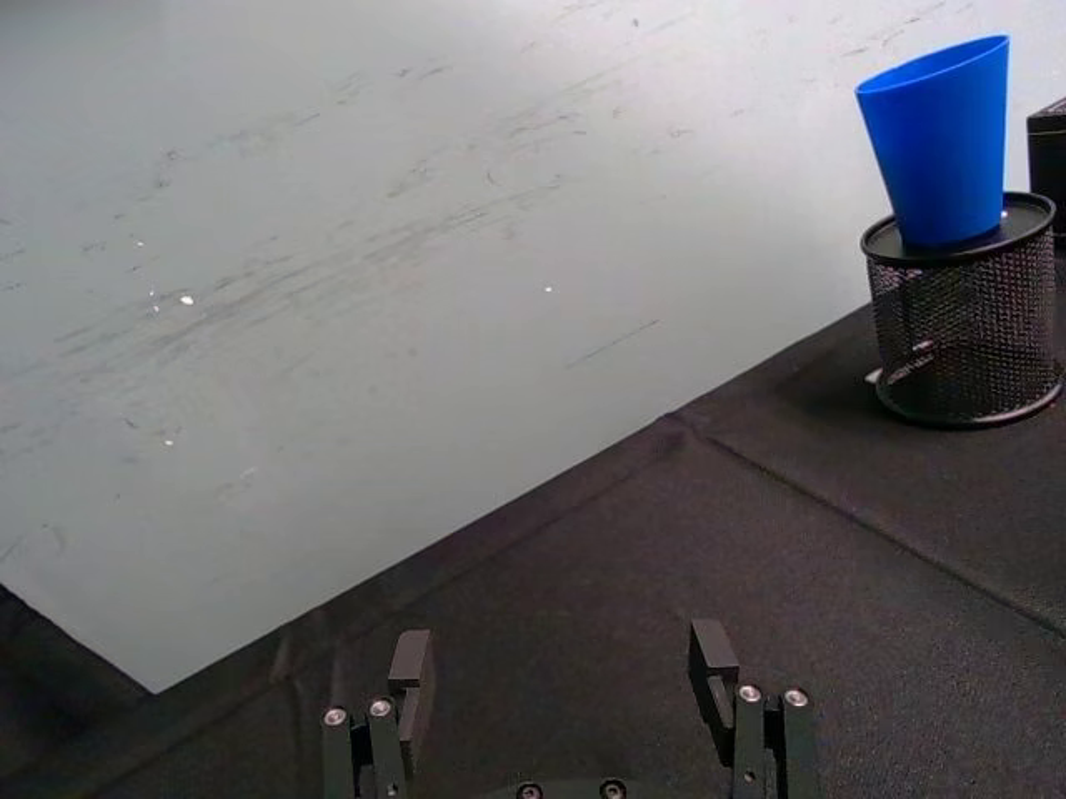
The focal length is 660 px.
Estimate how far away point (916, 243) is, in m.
0.332
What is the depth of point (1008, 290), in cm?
30.5
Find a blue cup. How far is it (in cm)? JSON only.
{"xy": [935, 112], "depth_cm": 28.9}
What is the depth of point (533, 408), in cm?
73.6
